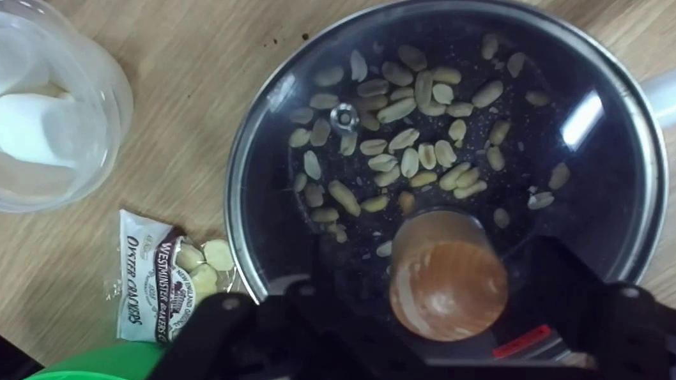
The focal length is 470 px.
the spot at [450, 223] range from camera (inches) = 5.9
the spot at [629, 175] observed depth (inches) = 6.8
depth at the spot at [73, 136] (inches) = 8.4
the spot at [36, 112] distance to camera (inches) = 8.1
